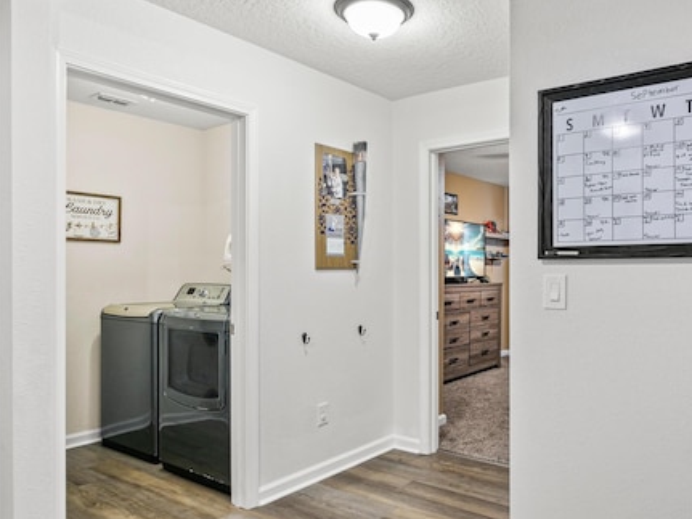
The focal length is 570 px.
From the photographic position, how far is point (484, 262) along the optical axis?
7572 millimetres

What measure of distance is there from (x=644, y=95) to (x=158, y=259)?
3850 mm

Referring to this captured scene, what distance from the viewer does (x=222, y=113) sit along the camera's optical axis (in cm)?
291

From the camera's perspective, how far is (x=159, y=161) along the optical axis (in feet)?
15.1

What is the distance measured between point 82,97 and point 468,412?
3.75 m

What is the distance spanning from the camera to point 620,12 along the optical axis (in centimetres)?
174

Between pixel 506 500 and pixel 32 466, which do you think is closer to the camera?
pixel 32 466

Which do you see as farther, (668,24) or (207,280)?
(207,280)

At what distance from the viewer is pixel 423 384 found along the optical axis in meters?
3.75

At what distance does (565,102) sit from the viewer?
1.85 metres

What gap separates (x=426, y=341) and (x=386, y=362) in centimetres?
32

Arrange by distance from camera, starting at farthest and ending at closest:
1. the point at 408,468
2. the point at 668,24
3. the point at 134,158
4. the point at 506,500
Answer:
the point at 134,158, the point at 408,468, the point at 506,500, the point at 668,24

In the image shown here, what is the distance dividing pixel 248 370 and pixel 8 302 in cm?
117

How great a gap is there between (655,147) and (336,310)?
7.14 feet

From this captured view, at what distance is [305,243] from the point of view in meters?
3.27

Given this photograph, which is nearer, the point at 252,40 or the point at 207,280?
the point at 252,40

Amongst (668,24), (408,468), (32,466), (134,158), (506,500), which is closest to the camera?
(668,24)

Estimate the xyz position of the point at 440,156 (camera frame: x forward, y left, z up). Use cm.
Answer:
(381, -65, 70)

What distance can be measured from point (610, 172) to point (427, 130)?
2072 mm

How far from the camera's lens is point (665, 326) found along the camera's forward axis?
166cm

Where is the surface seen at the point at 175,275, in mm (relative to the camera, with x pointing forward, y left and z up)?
(4769, 1351, -126)

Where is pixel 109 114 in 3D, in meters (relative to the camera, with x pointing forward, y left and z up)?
(4.32, 1.69, 1.05)

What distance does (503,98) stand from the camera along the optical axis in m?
3.35
